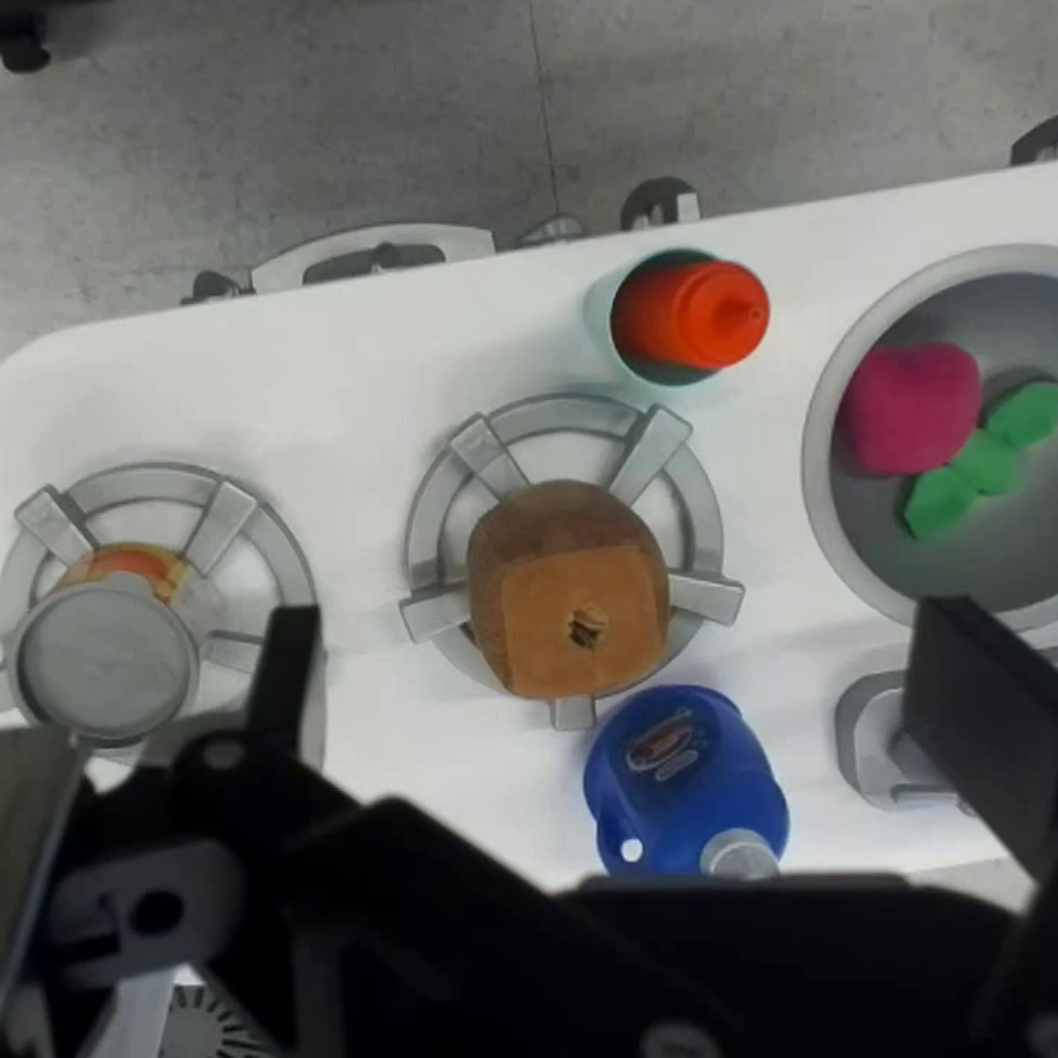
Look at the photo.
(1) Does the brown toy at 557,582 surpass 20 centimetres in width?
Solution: no
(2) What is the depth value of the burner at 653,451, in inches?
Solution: 16.8
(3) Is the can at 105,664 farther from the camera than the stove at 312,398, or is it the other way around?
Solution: stove
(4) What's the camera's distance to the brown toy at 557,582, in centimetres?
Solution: 39.0
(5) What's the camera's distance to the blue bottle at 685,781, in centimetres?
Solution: 39.9
